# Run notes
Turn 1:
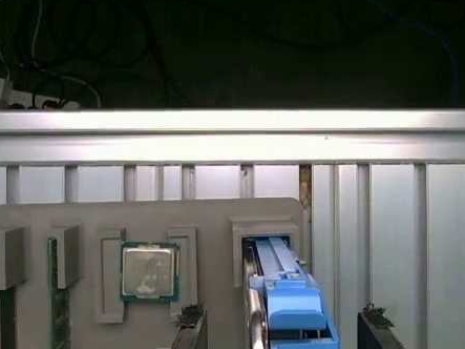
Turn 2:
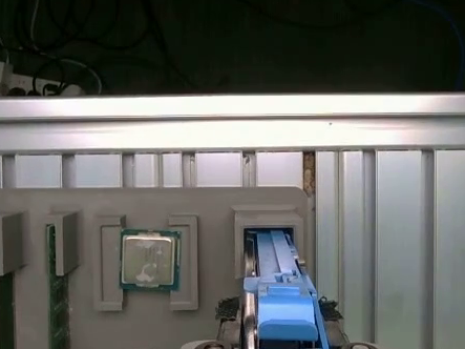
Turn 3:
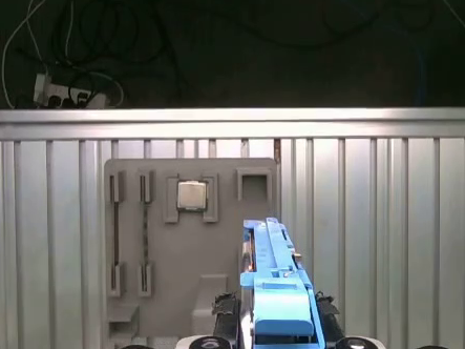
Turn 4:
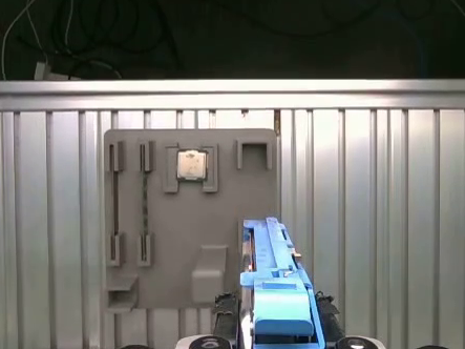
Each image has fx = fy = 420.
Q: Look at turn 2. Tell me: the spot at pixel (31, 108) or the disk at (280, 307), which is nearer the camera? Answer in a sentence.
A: The disk at (280, 307) is in front.
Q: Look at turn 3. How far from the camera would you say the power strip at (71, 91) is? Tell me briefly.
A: Looks like 131.3 cm.
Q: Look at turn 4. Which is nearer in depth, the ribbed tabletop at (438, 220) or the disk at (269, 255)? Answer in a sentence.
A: It looks like the disk is nearer.
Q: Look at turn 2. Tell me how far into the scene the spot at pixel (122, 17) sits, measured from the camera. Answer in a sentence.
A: The camera is 107.9 cm from the spot at pixel (122, 17).
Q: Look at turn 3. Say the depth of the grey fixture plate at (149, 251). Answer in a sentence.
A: I'd say 50.7 cm.
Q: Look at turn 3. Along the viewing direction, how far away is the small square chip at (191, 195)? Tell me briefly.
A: About 49.2 cm.
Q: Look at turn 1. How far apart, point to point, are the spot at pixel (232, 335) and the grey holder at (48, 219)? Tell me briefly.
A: Looks like 14.2 cm.
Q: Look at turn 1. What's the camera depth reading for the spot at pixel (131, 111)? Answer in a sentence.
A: The depth is 28.2 cm.
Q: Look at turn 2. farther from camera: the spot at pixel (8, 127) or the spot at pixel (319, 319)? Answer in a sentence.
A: The spot at pixel (8, 127) is farther.
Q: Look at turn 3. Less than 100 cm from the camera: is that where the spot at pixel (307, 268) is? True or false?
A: True
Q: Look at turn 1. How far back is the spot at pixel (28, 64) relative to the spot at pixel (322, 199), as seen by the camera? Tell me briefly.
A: Around 83.1 cm deeper.
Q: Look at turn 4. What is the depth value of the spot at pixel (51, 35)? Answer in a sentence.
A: The depth is 132.6 cm.
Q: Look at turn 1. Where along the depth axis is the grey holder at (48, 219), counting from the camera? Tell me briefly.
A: Roughly 27.6 cm from the viewpoint.
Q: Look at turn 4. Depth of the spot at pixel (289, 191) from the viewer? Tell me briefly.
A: 51.0 cm or so.
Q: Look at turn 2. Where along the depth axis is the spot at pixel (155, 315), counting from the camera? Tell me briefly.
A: Maybe 27.1 cm.
